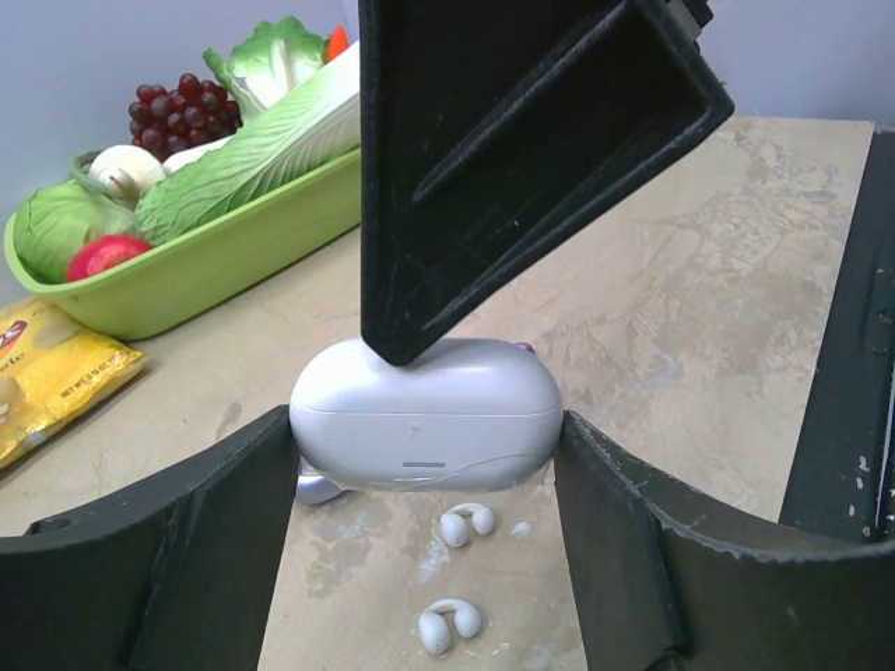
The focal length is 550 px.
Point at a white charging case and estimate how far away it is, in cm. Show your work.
Position in the image: (464, 420)
Opposite edges: (290, 414), (561, 414)
Apparent size = 561 - 290 = 271 px
Physical size ≈ 6.4 cm
Depth = focal length * physical size / apparent size = 550 * 6.4 / 271 = 13.0 cm
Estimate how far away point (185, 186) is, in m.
0.456
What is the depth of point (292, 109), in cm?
45.9
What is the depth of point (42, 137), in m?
0.551
